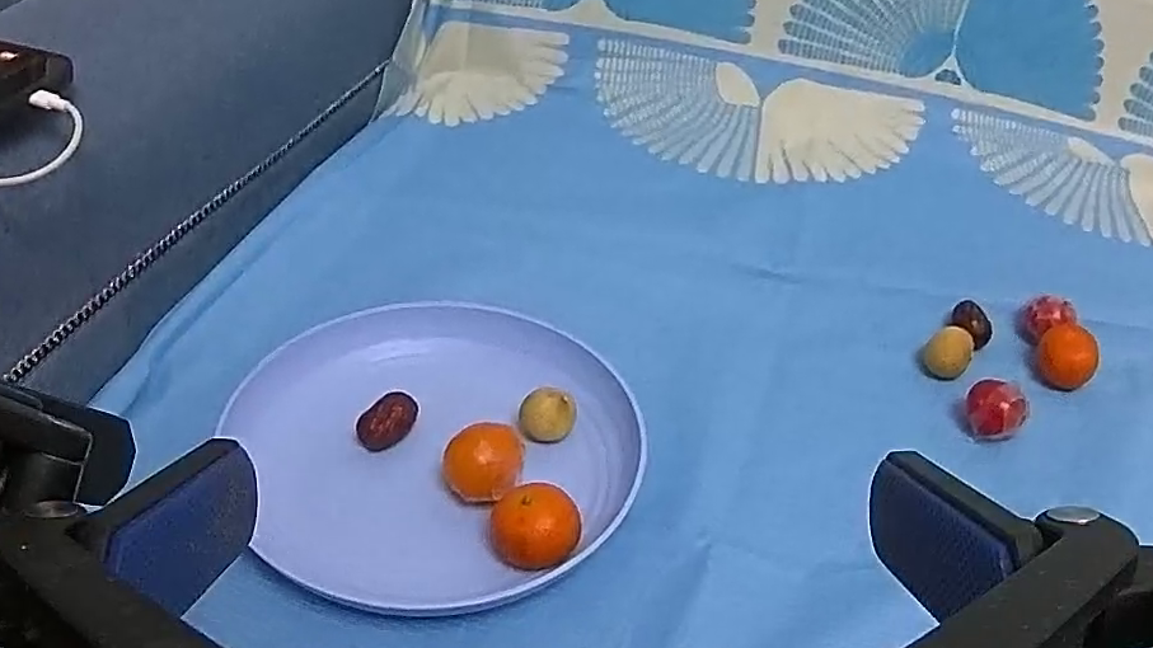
Which one's nearer, the dark red date located at (384, 425) or the orange located at (533, 529)? -> orange
The orange located at (533, 529) width? Measure in meters. -> 0.039
How far is the plate located at (370, 529) from me, looking through this camera? Measure in meters. -> 0.404
What's the as-the-crow-flies distance from the plate located at (370, 529) to the orange located at (533, 529)? Measure in meters. -> 0.078
